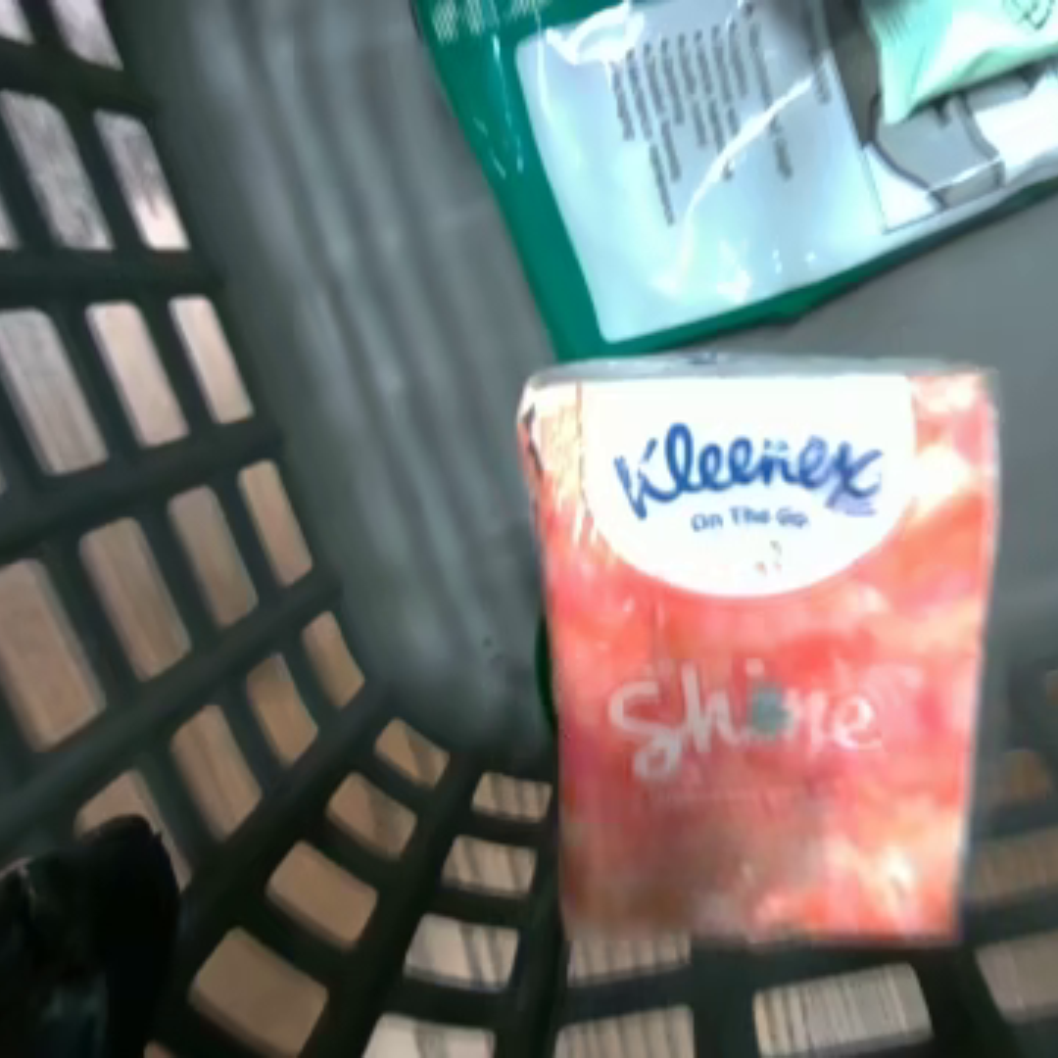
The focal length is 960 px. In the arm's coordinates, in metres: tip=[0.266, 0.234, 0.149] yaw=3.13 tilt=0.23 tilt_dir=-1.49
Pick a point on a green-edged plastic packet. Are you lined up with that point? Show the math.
Green-edged plastic packet: pixel (712, 189)
Spot straight below the gripper: (668, 773)
Gap right in the image ~ 0.005 m
Gap up in the image ~ 0.077 m
Image right, in the arm's axes = (cos(yaw), sin(yaw)) = (cos(3.13), sin(3.13)) = (-1.000, 0.012)
Image up, in the arm's axes = (-sin(yaw), cos(yaw)) = (-0.012, -1.000)
Move = gap right * image right + gap up * image up = 0.005 * (-1.000, 0.012) + 0.077 * (-0.012, -1.000) = (-0.006, -0.077) m
Target = tip + move = (0.266, 0.234) + (-0.006, -0.077) = (0.260, 0.157) m
Distance to move = sqrt((-0.006)**2 + (-0.077)**2) = 0.077 m
Lined up (within 0.02 m)? 0.077 >= 0.02, so no
